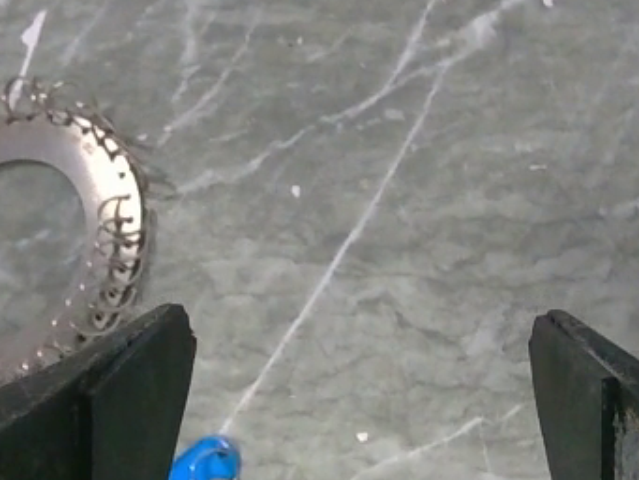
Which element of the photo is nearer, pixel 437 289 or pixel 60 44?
pixel 437 289

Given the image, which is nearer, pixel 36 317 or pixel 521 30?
pixel 521 30

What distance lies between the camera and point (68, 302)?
1.124ft

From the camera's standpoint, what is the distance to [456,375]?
11.10 inches

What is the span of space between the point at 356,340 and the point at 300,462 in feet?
0.171

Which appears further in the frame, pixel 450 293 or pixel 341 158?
pixel 341 158

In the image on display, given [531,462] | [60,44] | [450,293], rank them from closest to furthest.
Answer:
[531,462], [450,293], [60,44]

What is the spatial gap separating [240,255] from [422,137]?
0.307ft

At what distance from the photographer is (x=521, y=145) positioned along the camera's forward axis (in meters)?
0.301

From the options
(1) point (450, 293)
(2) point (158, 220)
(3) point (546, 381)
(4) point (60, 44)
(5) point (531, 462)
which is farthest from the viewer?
(4) point (60, 44)

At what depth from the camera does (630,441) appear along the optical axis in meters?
0.087

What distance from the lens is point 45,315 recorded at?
344mm

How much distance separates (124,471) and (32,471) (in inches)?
1.19

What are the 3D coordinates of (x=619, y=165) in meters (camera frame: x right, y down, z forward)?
(0.121, -0.030, 0.286)

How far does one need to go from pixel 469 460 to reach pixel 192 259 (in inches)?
5.74

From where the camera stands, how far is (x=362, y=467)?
11.12 inches

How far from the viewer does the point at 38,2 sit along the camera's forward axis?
40.2 cm

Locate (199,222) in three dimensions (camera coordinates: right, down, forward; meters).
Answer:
(-0.053, -0.008, 0.335)

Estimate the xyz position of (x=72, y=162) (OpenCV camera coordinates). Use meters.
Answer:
(-0.117, -0.037, 0.362)

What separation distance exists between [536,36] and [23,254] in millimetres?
255

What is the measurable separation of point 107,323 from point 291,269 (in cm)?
8.6

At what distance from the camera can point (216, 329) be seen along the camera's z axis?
31.7cm

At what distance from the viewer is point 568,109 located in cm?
29.9
